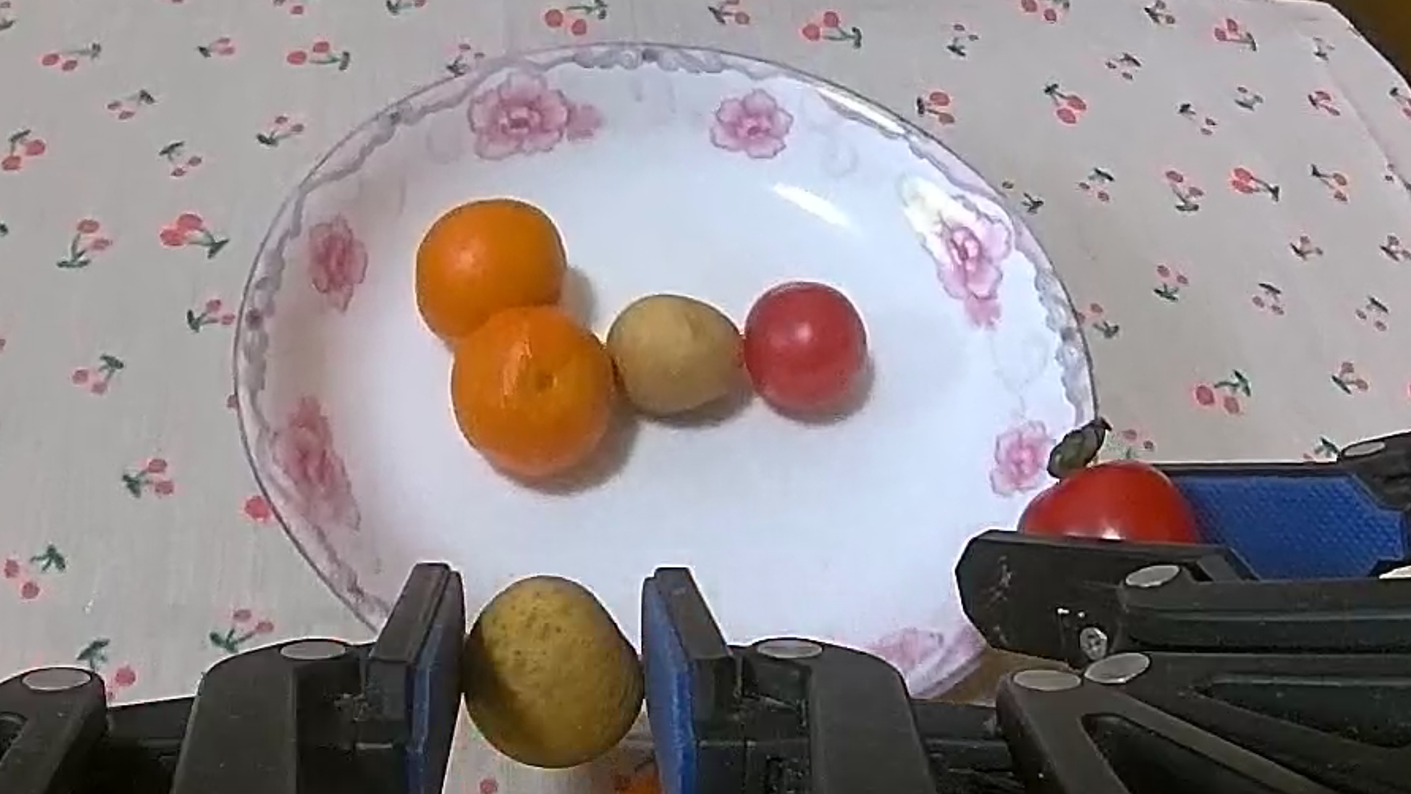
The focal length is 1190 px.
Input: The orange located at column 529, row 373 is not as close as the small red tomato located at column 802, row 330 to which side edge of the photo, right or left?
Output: right
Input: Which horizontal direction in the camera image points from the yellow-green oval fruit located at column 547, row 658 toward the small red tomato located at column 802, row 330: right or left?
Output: right
